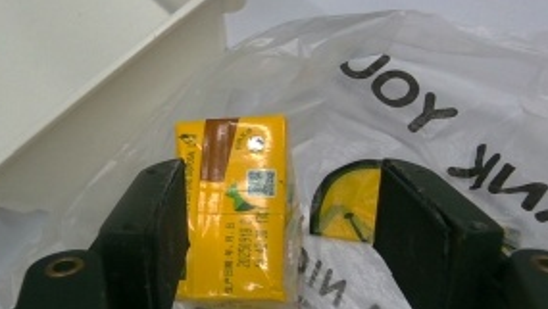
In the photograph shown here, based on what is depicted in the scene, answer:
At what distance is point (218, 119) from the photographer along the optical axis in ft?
0.493

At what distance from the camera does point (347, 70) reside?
10.58 inches

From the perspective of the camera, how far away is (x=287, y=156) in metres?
0.145

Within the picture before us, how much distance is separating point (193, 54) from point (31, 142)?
9.8 cm

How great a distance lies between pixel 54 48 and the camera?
0.999ft

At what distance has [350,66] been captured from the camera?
0.269 meters

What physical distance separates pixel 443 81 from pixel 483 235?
0.673ft

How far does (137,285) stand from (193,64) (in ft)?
0.639

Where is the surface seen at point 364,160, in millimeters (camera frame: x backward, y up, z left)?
(-253, -4, -54)

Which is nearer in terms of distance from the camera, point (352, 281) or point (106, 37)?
point (352, 281)

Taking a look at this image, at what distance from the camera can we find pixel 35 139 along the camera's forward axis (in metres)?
0.190

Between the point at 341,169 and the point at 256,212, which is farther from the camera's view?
the point at 341,169

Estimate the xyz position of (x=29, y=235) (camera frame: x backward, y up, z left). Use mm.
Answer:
(-251, -50, 152)

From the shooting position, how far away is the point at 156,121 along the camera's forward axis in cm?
25.3

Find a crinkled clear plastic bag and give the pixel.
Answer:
(466, 141)

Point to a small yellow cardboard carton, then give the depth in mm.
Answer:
[233,210], 136 mm

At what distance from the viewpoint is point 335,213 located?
0.242m
